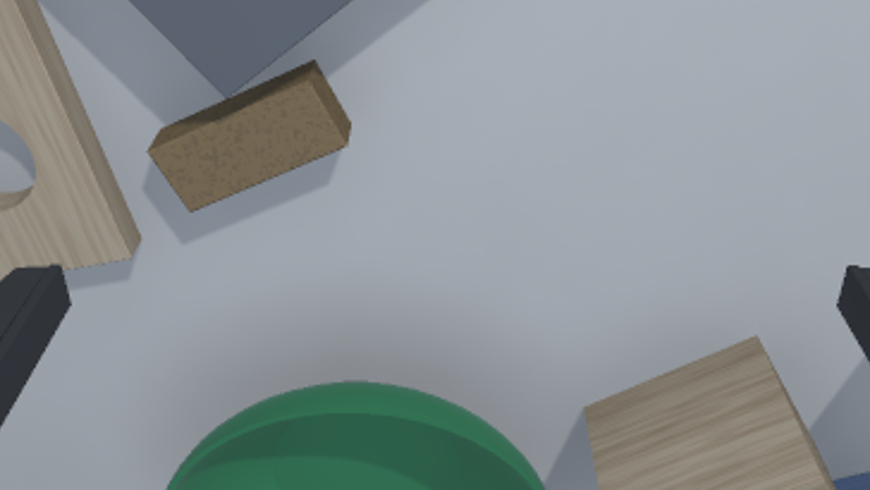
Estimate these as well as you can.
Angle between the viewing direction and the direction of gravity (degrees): 34°
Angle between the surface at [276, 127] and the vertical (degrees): 90°
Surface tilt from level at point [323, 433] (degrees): 0°
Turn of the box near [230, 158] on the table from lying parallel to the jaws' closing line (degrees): 25°
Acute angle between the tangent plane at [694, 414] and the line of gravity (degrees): 0°
